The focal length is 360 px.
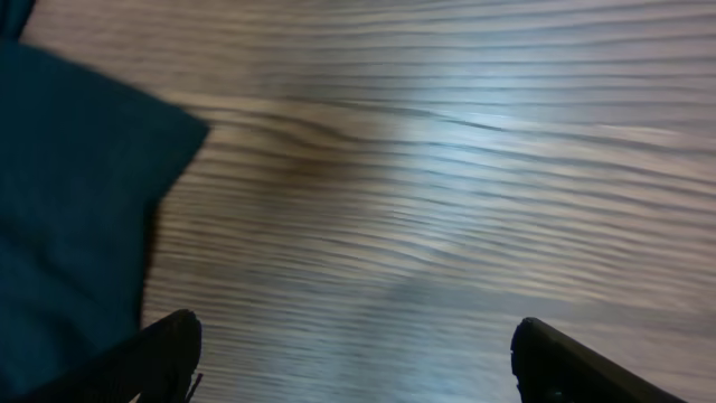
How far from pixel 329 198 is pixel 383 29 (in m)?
0.071

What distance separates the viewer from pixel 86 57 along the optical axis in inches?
5.87

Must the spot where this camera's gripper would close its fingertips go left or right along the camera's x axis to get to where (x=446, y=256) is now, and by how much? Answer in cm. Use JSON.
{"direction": "right", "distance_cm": 3.8}

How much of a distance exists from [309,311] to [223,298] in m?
0.038

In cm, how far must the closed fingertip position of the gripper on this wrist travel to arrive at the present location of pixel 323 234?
6.3

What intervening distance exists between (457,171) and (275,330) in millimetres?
104

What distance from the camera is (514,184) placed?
148 millimetres

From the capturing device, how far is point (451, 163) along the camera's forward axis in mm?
148

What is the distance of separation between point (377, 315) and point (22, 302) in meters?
0.161

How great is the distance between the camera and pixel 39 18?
0.148 metres

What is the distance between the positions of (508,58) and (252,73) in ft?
0.336

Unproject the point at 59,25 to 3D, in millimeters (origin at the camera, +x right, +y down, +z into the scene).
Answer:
(-123, -73, 148)

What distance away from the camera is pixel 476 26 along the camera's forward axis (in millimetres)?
141

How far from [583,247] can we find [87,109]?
21.5 centimetres

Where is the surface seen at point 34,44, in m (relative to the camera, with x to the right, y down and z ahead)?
(-0.135, -0.065, 0.149)

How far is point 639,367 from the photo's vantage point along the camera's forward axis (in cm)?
15.5

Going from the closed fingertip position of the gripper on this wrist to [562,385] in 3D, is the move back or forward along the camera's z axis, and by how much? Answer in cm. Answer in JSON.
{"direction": "back", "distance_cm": 2.1}

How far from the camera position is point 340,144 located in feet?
0.488

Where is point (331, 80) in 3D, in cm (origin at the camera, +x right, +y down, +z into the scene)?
(-1.1, -4.9, 14.6)

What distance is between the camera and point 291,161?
0.151 meters

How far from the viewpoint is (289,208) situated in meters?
0.153

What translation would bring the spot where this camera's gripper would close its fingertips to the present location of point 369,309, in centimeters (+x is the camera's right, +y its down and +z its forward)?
(0.5, 1.2, 6.2)
